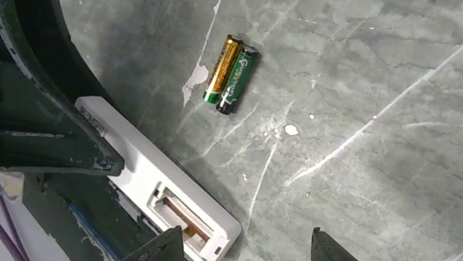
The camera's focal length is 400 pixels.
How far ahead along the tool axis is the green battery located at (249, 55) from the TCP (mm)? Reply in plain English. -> 123 mm forward.
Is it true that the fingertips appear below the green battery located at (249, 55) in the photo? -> Yes.
